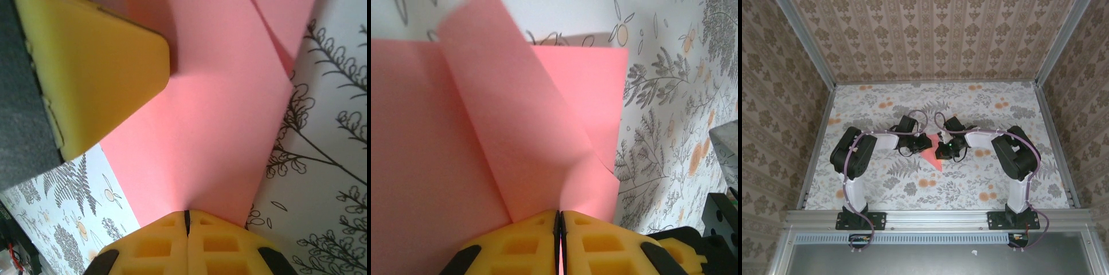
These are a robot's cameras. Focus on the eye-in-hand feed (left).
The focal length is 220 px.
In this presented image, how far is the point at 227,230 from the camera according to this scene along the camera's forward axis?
0.236 ft

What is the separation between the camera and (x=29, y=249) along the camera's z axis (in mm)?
304

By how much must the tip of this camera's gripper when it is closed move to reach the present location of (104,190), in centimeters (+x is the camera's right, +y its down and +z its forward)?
(-4.9, -0.4, 3.9)

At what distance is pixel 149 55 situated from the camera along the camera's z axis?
0.200 ft

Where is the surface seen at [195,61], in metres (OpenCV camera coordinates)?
(0.003, -0.023, 0.068)

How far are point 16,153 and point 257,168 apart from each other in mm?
62

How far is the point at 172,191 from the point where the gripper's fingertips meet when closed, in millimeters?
14

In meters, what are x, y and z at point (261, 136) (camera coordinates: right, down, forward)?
(0.022, 0.000, 0.064)

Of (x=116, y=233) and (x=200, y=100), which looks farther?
(x=116, y=233)

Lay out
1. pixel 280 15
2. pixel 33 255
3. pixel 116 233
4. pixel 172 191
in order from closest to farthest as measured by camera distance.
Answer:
pixel 280 15, pixel 172 191, pixel 116 233, pixel 33 255

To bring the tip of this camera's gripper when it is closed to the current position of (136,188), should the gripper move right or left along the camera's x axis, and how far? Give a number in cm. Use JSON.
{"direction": "left", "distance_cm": 2.5}

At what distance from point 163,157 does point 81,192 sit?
95 millimetres

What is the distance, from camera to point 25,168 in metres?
0.048

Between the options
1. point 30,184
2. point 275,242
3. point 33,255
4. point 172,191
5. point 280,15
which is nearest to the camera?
point 280,15

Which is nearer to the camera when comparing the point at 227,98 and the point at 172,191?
the point at 227,98

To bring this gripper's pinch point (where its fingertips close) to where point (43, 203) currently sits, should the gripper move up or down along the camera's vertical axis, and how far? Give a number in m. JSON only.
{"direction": "down", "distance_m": 0.030}

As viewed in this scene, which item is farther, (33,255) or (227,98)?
(33,255)

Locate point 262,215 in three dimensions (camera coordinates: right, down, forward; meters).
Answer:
(0.025, 0.026, 0.073)

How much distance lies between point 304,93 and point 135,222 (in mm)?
105

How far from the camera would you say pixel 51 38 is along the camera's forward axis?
0.040 metres

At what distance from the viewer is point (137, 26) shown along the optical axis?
57 millimetres

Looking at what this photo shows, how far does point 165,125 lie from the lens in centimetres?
8.4

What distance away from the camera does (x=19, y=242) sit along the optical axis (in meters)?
0.311

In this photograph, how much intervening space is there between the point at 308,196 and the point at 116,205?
0.103 meters

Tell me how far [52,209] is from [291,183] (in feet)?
0.709

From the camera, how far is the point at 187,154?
3.23 inches
